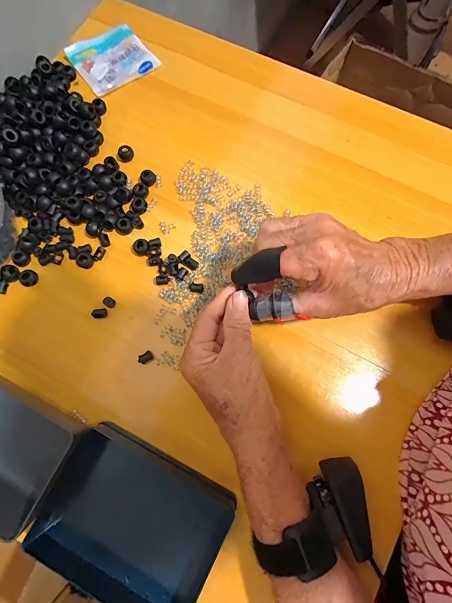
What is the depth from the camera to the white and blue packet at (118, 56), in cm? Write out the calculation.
Opposite edges: (79, 75), (142, 42)
Physical size across the view ≈ 9.3 cm
Apparent size = √((142 - 79)² + (75 - 42)²) = 71 px
Focal length ≈ 320 px
Depth = focal length · physical size / apparent size = 320 · 9.3 / 71 = 41.9 cm
